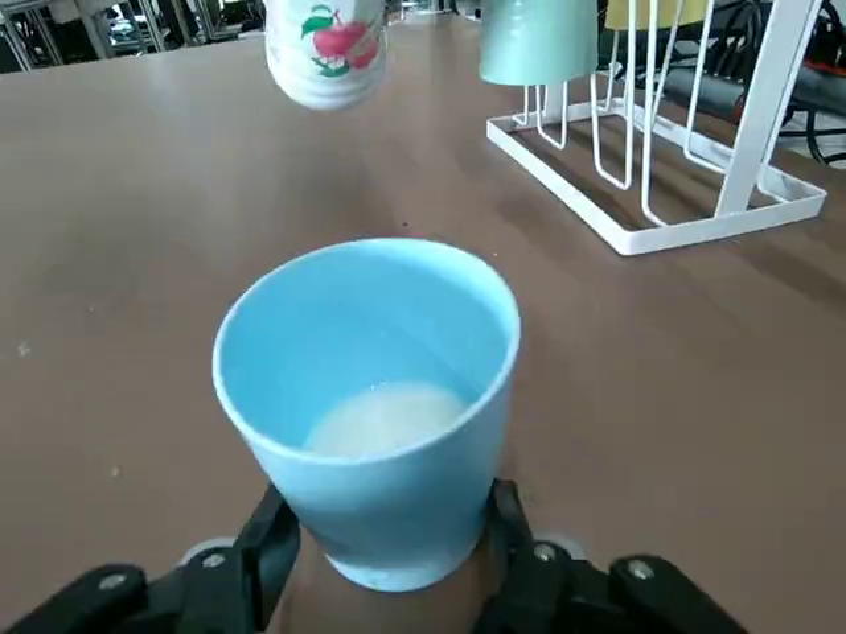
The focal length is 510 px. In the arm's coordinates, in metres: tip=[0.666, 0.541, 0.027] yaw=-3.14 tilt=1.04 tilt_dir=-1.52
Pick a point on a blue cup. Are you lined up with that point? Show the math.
Blue cup: pixel (384, 411)
Going straight down, the gripper lands at: (403, 533)
Error right in the image ≈ -0.003 m
Error up in the image ≈ 0.020 m
Image right, in the arm's axes = (cos(yaw), sin(yaw)) = (cos(-3.14), sin(-3.14)) = (-1.000, -0.002)
Image up, in the arm's axes = (-sin(yaw), cos(yaw)) = (0.002, -1.000)
Move = error right × image right + error up × image up = -0.003 × (-1.000, -0.002) + 0.020 × (0.002, -1.000) = (0.003, -0.020) m
New position = tip + move = (0.666, 0.541) + (0.003, -0.020) = (0.669, 0.521) m
Distance to move = √(0.003² + (-0.020)²) = 0.02022 m
Lined up (within 0.02 m)? 0.02022 ≥ 0.02, so no
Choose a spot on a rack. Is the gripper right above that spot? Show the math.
Rack: pixel (661, 172)
Going straight down, the gripper lands at: (403, 533)
Error right in the image ≈ 0.178 m
Error up in the image ≈ 0.267 m
Image right, in the arm's axes = (cos(yaw), sin(yaw)) = (cos(-3.14), sin(-3.14)) = (-1.000, -0.002)
Image up, in the arm's axes = (-sin(yaw), cos(yaw)) = (0.002, -1.000)
Move = error right × image right + error up × image up = 0.178 × (-1.000, -0.002) + 0.267 × (0.002, -1.000) = (-0.177, -0.267) m
New position = tip + move = (0.666, 0.541) + (-0.177, -0.267) = (0.489, 0.274) m
Distance to move = √((-0.177)² + (-0.267)²) = 0.320 m
Lined up (within 0.02 m)? 0.320 ≥ 0.02, so no
